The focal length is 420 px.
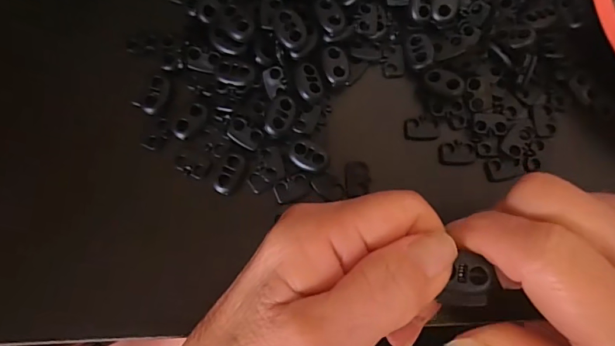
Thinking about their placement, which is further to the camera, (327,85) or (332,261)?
(327,85)

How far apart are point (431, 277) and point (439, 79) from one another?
0.116 metres

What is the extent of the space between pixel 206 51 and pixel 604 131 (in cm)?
21.3

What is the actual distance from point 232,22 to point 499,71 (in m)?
0.139

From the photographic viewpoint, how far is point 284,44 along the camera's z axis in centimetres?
21.0

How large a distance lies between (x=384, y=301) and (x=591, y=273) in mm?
59

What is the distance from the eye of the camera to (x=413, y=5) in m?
0.221

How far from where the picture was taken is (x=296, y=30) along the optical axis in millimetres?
205

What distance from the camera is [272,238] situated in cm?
14.0

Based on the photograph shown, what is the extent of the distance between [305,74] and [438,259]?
0.117 meters

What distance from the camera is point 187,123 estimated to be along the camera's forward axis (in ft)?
0.695

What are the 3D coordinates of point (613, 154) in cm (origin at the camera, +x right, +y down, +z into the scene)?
(16.0, -1.0, 21.9)

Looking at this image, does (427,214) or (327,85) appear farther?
(327,85)

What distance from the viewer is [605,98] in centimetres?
22.0

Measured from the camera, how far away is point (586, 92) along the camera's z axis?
0.219 metres

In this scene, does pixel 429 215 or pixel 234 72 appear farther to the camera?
pixel 234 72

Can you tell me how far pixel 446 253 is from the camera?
13.7cm

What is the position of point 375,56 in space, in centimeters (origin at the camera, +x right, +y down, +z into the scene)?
(3.6, -6.1, 22.2)

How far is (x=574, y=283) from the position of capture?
0.120 metres

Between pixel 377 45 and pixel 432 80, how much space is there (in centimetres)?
3.5

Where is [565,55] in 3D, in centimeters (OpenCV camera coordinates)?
(13.5, -6.1, 21.9)
